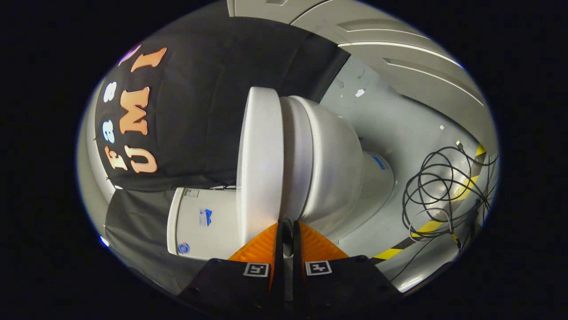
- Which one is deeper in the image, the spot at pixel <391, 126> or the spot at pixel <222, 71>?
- The spot at pixel <222, 71>.
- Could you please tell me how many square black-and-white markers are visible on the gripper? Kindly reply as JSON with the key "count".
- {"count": 2}
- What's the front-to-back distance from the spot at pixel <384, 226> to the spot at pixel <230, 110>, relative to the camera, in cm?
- 49.0 cm.
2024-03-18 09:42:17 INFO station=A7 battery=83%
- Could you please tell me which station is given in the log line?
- The station given in the log line is A7.
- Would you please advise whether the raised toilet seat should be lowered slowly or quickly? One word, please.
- Slowly
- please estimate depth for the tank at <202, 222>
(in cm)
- 41.2 cm.
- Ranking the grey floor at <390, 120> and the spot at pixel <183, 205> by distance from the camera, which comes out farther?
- The spot at pixel <183, 205>.
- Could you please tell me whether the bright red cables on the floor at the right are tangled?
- The cables on the floor at the right are tangled, but they are black rather than bright red.
